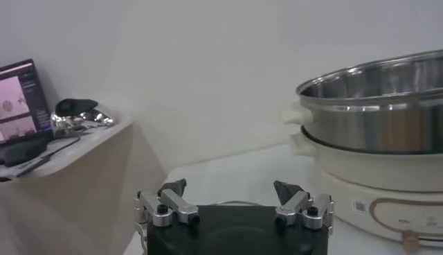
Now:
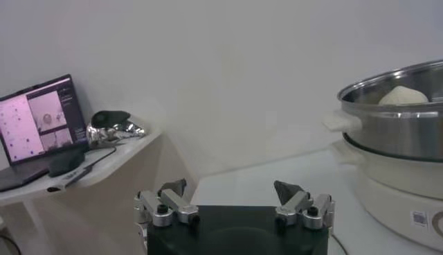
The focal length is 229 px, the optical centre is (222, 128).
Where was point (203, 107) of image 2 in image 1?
[173, 98]
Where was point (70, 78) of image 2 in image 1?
[32, 63]
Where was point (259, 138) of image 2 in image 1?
[230, 130]
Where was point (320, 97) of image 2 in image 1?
[289, 91]
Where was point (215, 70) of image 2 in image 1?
[186, 60]
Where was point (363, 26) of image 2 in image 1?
[330, 23]
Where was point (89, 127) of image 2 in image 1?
[53, 115]
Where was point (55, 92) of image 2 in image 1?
[15, 77]
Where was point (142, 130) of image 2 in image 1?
[110, 120]
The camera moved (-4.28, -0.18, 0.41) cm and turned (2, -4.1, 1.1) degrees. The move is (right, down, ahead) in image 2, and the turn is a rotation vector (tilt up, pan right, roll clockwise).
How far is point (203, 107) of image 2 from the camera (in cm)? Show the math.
In image 1: (173, 98)
Lens distortion: small
Without the rotation = (173, 98) rotated by (-2, 4.1, -1.1) degrees = (190, 107)
Shift in x = 190 − 203 = -13 px
Pixels from centre = 190 − 222 = -32 px
Depth = (focal length × move right − pixels from centre × move ahead) / shift = (229 × (-4.28) − (-32) × 0.41) / (-13) = (-980.12 − (-13.12)) / (-13) = -967 / (-13) = 74.4 cm
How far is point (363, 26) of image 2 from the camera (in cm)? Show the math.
In image 1: (330, 23)
Lens distortion: small
Without the rotation = (330, 23) rotated by (-2, 4.1, -1.1) degrees = (347, 27)
Shift in x = 347 − 363 = -16 px
Pixels from centre = 347 − 222 = 125 px
Depth = (focal length × move right − pixels from centre × move ahead) / shift = (229 × (-4.28) − 125 × 0.41) / (-16) = (-980.12 − 51.25) / (-16) = -1031.37 / (-16) = 64.5 cm
